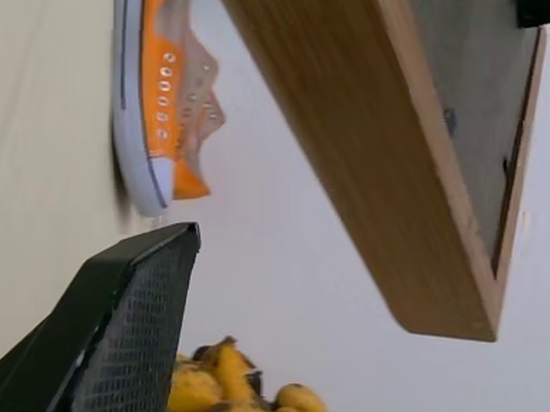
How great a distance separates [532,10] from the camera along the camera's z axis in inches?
7.93

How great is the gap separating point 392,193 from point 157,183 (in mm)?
396

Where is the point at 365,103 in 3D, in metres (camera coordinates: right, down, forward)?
(0.017, -0.019, 0.102)

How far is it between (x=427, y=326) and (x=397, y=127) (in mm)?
62

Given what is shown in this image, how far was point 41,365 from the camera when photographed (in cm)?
6.4

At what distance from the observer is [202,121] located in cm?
53.9

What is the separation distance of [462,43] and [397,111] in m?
0.05

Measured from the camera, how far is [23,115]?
1.038ft

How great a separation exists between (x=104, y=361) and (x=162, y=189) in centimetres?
44.5

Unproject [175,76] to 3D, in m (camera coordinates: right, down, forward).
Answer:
(-0.084, -0.111, 0.487)

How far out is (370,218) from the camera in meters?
0.12

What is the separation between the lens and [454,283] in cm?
12.7

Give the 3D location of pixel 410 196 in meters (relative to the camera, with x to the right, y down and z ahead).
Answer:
(0.028, -0.002, 0.113)

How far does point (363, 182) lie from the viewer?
0.11m

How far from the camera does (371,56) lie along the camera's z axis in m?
0.10

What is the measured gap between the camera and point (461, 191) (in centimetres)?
11.9

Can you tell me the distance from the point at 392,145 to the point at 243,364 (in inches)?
14.07
